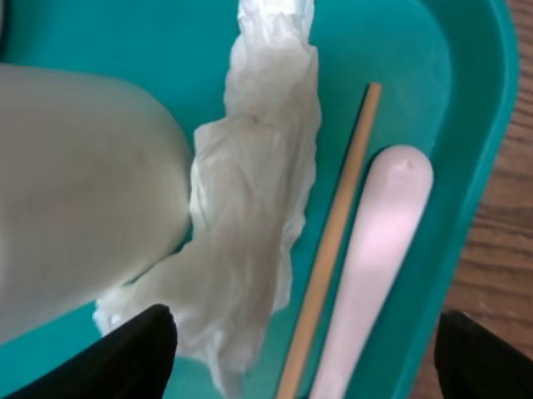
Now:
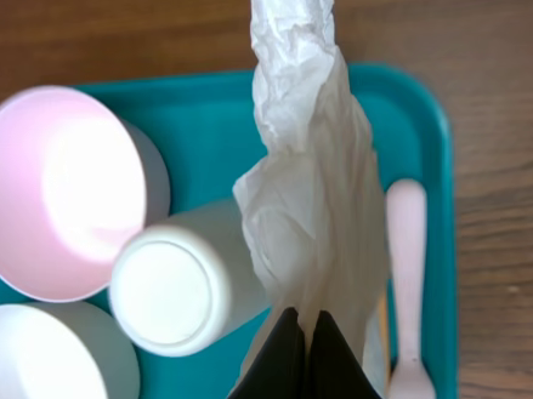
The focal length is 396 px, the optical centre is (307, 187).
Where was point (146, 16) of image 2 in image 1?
out of view
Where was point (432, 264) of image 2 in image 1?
[408, 289]
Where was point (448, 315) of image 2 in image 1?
[407, 370]
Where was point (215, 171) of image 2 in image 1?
[102, 30]
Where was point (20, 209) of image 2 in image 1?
out of view
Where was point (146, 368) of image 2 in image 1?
out of view
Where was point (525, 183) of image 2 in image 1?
out of view
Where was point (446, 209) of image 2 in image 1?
[463, 213]
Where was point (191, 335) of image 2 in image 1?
out of view
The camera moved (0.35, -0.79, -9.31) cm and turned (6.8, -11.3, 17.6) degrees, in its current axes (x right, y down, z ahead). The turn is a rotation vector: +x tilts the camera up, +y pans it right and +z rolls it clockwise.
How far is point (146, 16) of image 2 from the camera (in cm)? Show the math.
Match in image 1: out of view, so can't triangulate
Estimated depth ≈ 25.6 cm
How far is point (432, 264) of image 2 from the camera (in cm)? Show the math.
Match in image 1: (408, 289)
Lens distortion: small
Without the rotation = (408, 289) rotated by (-6.8, 11.3, -17.6) degrees = (539, 298)
Shift in x = 539 − 432 = 107 px
Pixels from centre = 539 − 307 = 232 px
Depth = (focal length × move right − pixels from centre × move ahead) / shift = (396 × 0.35 − 232 × (-9.31)) / 107 = (138.6 − (-2159.92)) / 107 = 2298.52 / 107 = 21.5 cm
